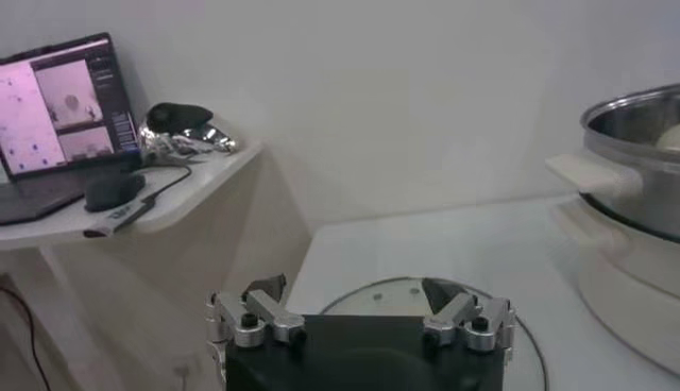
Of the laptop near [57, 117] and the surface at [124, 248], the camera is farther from the surface at [124, 248].
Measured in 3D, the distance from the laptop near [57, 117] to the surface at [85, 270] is 407 millimeters.
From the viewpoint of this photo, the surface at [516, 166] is 662 millimeters away.
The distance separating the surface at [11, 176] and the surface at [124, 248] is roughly 269 millimeters.
